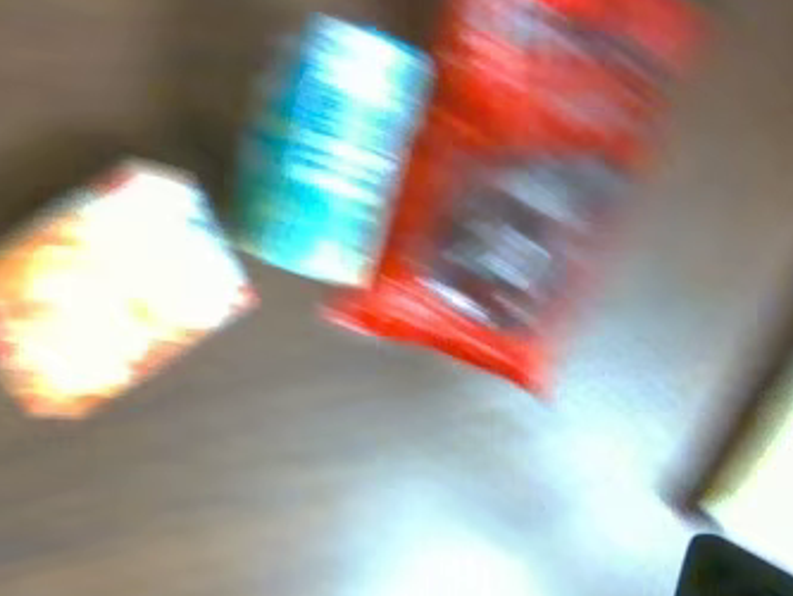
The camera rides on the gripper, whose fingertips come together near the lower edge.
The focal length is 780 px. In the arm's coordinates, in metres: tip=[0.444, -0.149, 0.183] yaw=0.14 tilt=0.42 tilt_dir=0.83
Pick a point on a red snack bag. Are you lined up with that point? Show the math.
Red snack bag: at (567, 34)
Going straight down, the gripper lands at: (133, 316)
Offset right in the picture ≈ 0.155 m
Offset up in the picture ≈ 0.095 m
Picture right, in the arm's axes = (cos(yaw), sin(yaw)) = (cos(0.14), sin(0.14)) = (0.990, 0.140)
Picture up, in the arm's axes = (-sin(yaw), cos(yaw)) = (-0.140, 0.990)
Move = offset right · picture right + offset up · picture up = 0.155 · (0.990, 0.140) + 0.095 · (-0.140, 0.990) = (0.140, 0.116) m
Goal = tip + move = (0.444, -0.149) + (0.140, 0.116) = (0.584, -0.033) m
Distance to move = √(0.140² + 0.116²) = 0.182 m
Lined up (within 0.02 m)? 0.182 ≥ 0.02, so no
